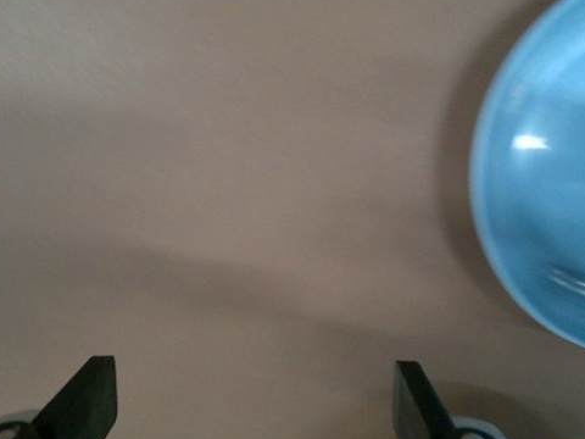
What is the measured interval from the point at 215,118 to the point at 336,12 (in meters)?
0.084

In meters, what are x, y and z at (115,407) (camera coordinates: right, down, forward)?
(-0.057, 0.060, 0.151)

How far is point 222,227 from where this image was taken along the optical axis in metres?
0.260

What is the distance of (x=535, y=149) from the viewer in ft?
0.829

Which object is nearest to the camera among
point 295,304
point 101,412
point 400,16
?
point 101,412

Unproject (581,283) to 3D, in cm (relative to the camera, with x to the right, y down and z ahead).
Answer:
(16.0, 3.5, 26.3)

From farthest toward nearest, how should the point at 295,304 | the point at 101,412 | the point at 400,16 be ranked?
the point at 295,304
the point at 400,16
the point at 101,412

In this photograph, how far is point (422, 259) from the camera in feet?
0.871

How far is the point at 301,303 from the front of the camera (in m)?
0.268

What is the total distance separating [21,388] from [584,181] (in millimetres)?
337

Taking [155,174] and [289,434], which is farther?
[289,434]

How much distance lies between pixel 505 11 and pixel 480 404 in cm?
22.0

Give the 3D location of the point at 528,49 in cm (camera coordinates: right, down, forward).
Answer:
(11.9, -8.6, 23.6)

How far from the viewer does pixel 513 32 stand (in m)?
0.247

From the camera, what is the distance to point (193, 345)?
271 mm

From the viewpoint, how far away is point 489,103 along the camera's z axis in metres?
0.242

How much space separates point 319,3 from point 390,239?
13.2 centimetres

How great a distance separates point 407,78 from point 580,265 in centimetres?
14.0

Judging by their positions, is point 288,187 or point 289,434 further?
point 289,434

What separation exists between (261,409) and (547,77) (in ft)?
0.791

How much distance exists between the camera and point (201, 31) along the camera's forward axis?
0.242 metres

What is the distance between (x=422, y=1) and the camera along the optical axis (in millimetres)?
242
